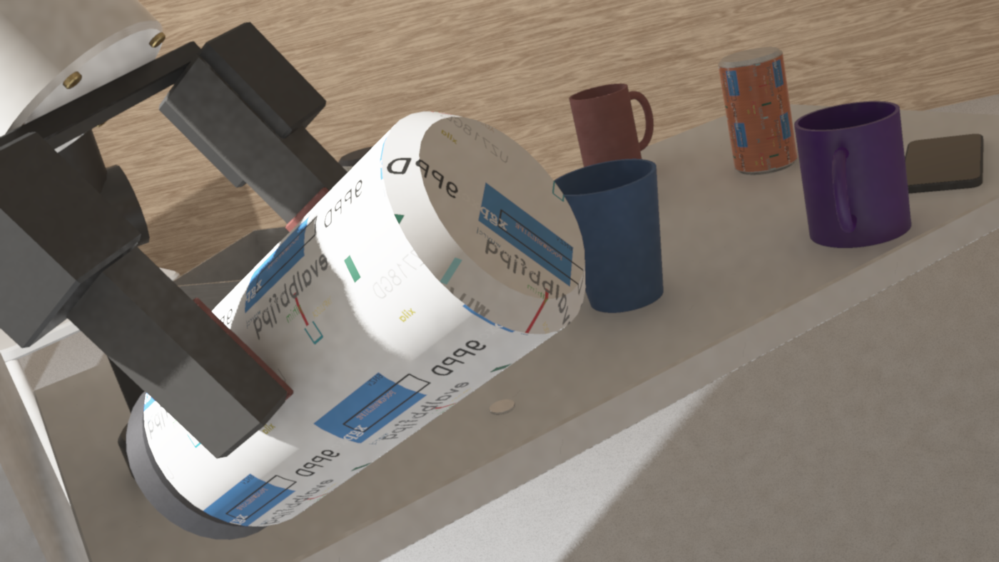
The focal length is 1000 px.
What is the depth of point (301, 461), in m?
0.267
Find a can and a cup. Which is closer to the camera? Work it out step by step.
Can: at (758, 110), depth: about 102.4 cm
Cup: at (618, 232), depth: about 77.1 cm
Compare the depths: 77.1 < 102.4
Answer: cup
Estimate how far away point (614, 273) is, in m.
0.788
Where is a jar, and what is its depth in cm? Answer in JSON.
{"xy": [377, 320], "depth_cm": 22.9}
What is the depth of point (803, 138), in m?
0.808
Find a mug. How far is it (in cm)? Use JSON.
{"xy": [609, 123], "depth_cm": 111.5}
